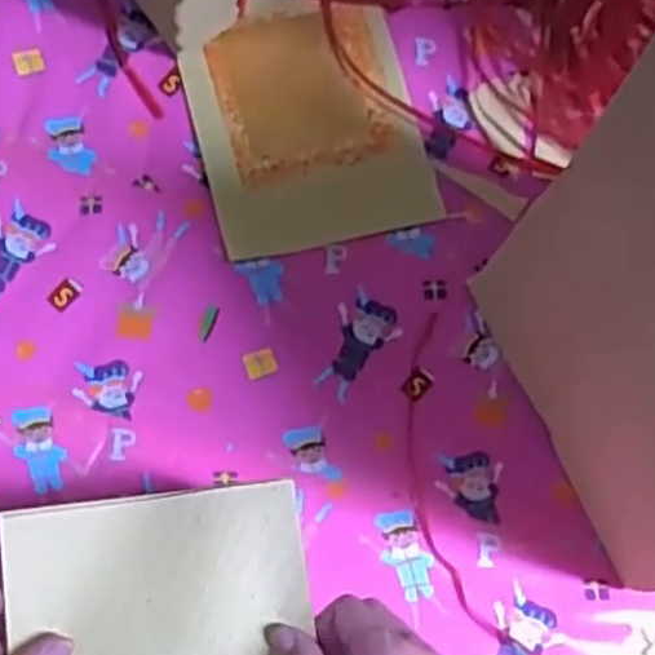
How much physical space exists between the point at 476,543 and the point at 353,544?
8.0cm

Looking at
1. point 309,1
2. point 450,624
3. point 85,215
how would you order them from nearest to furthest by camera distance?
point 450,624
point 85,215
point 309,1

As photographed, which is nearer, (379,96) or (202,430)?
(202,430)

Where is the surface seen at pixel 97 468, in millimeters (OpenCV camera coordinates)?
(-151, 92, 594)

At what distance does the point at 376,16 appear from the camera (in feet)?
2.38

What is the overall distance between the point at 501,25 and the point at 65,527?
495mm

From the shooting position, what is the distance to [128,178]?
66.4cm

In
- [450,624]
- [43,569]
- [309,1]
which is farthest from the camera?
[309,1]

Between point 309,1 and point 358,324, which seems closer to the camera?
point 358,324

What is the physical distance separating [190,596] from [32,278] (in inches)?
10.50

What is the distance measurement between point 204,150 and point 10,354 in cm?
20.1

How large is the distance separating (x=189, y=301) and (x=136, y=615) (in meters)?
0.24

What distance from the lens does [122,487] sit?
0.59m

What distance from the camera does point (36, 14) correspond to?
27.20 inches

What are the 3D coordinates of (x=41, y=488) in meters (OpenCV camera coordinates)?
(-0.185, 0.105, 0.585)

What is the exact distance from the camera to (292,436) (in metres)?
0.62

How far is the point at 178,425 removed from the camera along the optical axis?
611 mm

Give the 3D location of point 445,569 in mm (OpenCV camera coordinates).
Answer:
(75, 156, 598)

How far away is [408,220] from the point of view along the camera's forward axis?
67.6 cm

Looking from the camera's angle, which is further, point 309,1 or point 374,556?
point 309,1

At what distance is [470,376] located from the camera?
0.65 metres

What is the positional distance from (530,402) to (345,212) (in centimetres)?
18.4

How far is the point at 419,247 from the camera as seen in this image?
0.67m
